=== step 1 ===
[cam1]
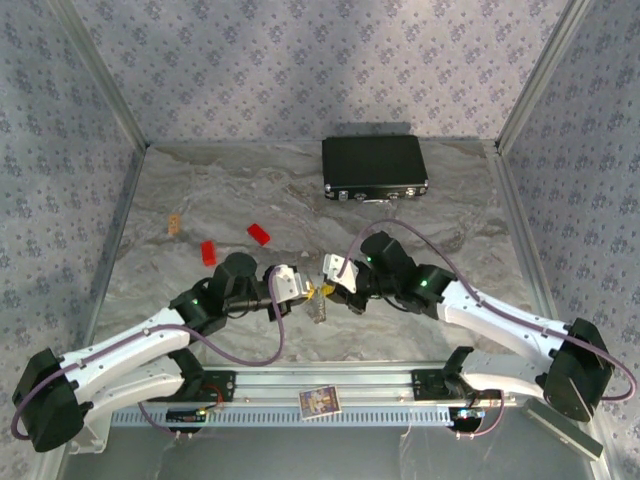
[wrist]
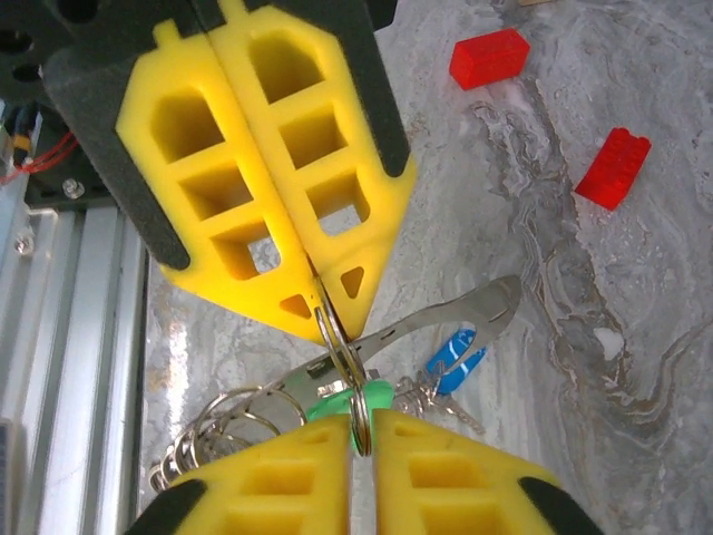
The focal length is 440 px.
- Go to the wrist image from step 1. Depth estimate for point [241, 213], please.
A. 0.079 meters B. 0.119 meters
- A
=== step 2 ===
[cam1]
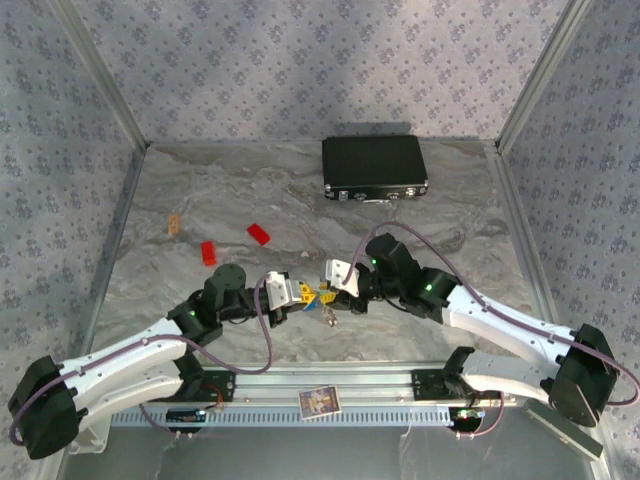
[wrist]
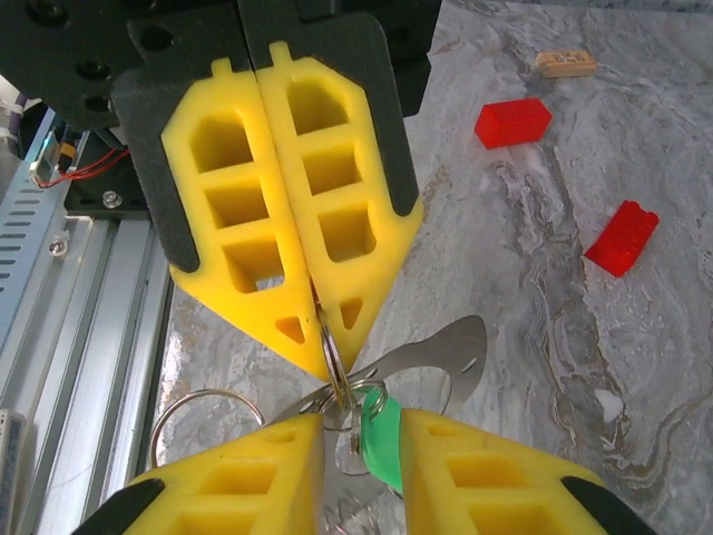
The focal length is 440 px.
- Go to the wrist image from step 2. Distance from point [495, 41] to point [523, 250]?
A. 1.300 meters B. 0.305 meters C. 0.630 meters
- B
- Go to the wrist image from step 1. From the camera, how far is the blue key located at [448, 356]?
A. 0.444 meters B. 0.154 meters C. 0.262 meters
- C
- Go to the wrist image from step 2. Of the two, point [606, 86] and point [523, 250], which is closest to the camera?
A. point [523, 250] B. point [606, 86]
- A
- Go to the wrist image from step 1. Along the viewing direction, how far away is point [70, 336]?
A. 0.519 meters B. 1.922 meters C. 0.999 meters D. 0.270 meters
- D
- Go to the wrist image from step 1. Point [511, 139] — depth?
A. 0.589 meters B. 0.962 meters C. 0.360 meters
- C
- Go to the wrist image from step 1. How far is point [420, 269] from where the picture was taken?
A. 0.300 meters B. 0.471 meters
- A
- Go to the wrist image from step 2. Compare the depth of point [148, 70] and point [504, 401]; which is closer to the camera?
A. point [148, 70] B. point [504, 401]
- A
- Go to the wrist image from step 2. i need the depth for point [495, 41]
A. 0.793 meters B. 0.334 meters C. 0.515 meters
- C
